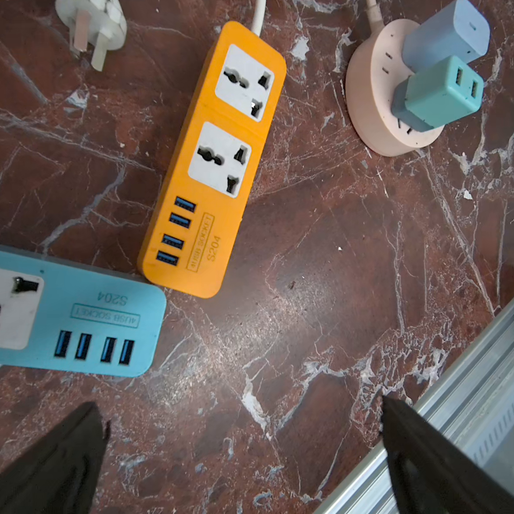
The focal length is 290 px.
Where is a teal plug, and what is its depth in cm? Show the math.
Pixel: (443, 95)
Opposite edges: (431, 67), (457, 119)
Size in the image = √((457 - 431)² + (119 - 67)²) = 58 px
Real size ≈ 4.3 cm
Distance = focal length × real size / size in the image = 290 × 4.3 / 58 = 21.5 cm
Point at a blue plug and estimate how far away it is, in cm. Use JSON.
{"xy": [455, 32], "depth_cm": 21.1}
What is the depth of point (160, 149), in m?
0.196
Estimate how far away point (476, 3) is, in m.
0.337
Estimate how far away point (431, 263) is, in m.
0.310
